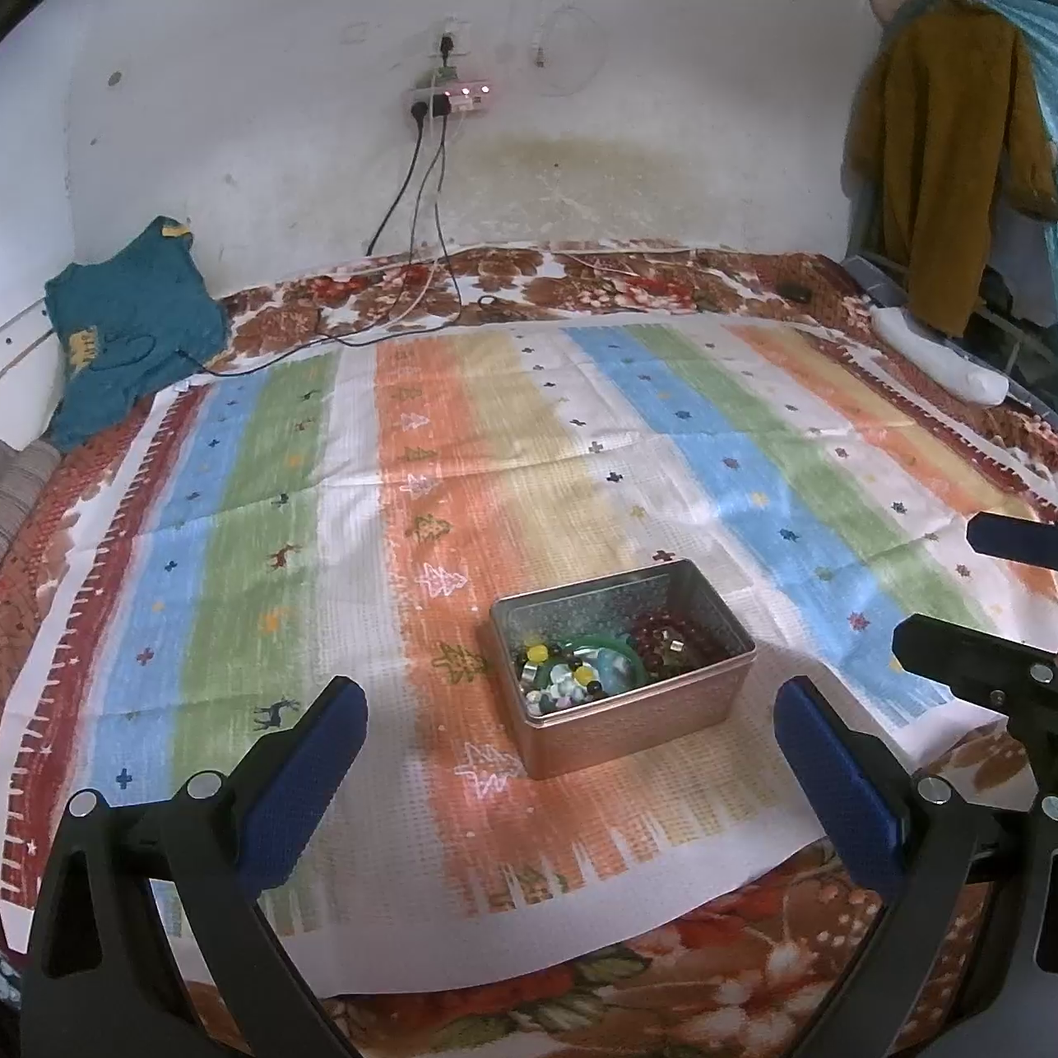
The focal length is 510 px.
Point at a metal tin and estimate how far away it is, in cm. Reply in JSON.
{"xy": [581, 737], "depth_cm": 25.8}
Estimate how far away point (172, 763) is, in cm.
23.9
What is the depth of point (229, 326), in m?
0.78
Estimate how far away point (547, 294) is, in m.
0.93
